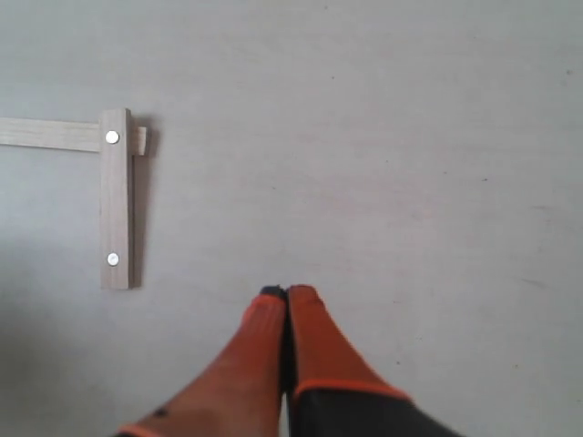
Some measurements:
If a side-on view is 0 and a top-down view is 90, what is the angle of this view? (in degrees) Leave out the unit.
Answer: 83
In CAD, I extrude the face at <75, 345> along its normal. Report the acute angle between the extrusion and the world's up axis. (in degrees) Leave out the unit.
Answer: 0
